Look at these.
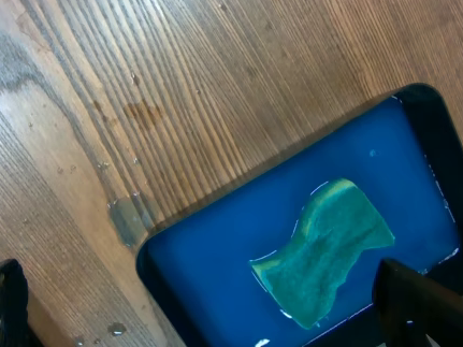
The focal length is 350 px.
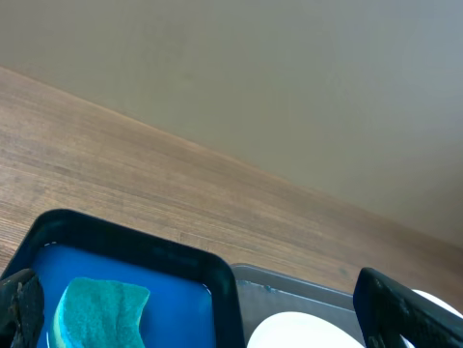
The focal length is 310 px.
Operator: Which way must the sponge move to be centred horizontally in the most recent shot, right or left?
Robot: Right
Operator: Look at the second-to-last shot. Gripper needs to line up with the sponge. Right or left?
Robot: Right
